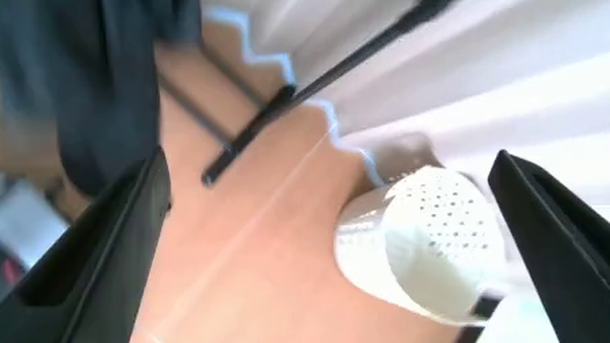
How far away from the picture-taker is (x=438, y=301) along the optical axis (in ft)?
4.103

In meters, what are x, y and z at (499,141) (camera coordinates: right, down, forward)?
(0.419, -0.064, 0.954)

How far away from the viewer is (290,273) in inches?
50.33

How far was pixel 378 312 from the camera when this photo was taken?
1.389m

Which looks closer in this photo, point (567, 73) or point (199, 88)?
point (567, 73)

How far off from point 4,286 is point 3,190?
0.596ft

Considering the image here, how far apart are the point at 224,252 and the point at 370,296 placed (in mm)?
496

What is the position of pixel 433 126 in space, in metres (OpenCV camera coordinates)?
(0.310, -0.108, 1.073)

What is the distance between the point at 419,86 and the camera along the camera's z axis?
39.71 inches

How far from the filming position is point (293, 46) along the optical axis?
1.274 metres

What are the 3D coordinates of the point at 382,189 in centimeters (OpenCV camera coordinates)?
(21.7, 4.9, 123.1)

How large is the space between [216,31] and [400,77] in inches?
22.20

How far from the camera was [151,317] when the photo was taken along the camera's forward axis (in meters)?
1.105

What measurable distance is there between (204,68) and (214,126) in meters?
0.170

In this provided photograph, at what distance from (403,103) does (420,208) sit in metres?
0.417

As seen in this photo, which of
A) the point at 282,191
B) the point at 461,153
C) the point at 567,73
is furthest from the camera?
the point at 282,191

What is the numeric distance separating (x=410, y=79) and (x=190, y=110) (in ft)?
1.947

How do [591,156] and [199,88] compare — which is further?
[199,88]

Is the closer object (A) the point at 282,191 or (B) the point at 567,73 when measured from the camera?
(B) the point at 567,73

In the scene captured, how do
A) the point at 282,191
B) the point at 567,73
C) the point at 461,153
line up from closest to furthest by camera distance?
the point at 567,73 < the point at 461,153 < the point at 282,191

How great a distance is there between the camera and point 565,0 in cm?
67.9

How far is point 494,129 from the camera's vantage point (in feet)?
3.110

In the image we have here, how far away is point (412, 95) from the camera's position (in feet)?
3.385
